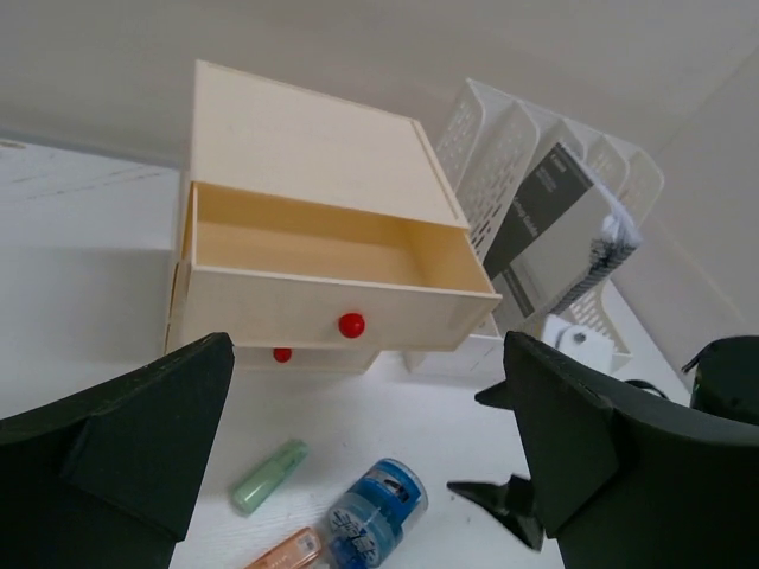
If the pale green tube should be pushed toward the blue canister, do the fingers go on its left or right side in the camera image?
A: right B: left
B
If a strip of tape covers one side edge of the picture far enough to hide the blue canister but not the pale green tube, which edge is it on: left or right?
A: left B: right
B
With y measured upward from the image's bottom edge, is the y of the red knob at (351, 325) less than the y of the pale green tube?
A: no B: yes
A
